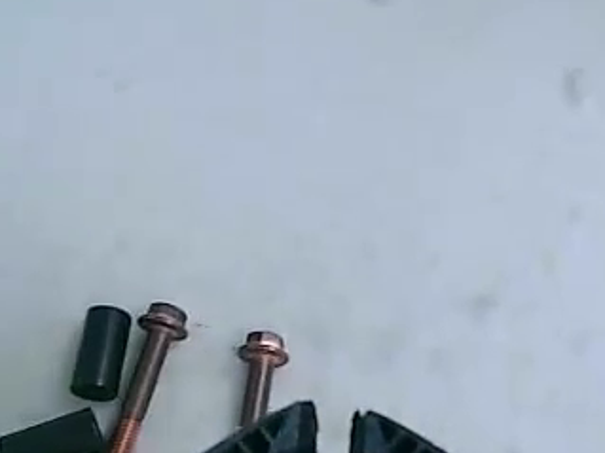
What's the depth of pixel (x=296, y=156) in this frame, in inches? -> around 15.3 in
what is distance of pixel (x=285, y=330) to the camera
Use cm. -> around 34.4 cm
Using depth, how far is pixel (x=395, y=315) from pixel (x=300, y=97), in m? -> around 0.119 m
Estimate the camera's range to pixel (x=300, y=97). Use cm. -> around 40.5 cm
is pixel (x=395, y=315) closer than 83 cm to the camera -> yes
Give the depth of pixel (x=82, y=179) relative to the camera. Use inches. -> around 15.1 in
